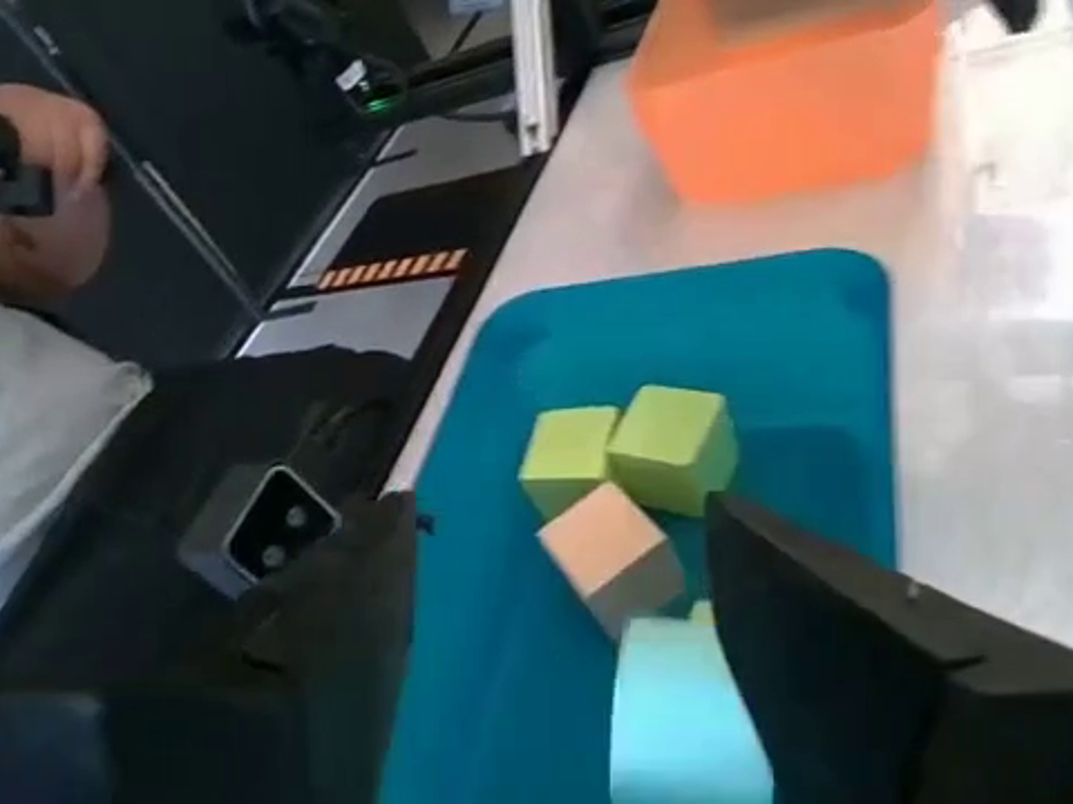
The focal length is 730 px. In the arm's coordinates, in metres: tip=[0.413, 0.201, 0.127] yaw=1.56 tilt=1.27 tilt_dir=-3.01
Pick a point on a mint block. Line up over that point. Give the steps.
Mint block: at (687, 713)
Where the gripper would land: (672, 713)
Offset right in the image ≈ 0.002 m
Offset up in the image ≈ 0.000 m
Image right, in the arm's axes = (cos(yaw), sin(yaw)) = (cos(1.56), sin(1.56)) = (0.011, 1.000)
Image up, in the arm's axes = (-sin(yaw), cos(yaw)) = (-1.000, 0.011)
Move = offset right × image right + offset up × image up = 0.002 × (0.011, 1.000) + 0.000 × (-1.000, 0.011) = (0.000, 0.002) m
Target = tip + move = (0.413, 0.201) + (0.000, 0.002) = (0.413, 0.203) m
Distance to move = √(0.000² + 0.002²) = 0.002 m
Lined up before moving (within 0.02 m)? 0.002 < 0.02, so yes
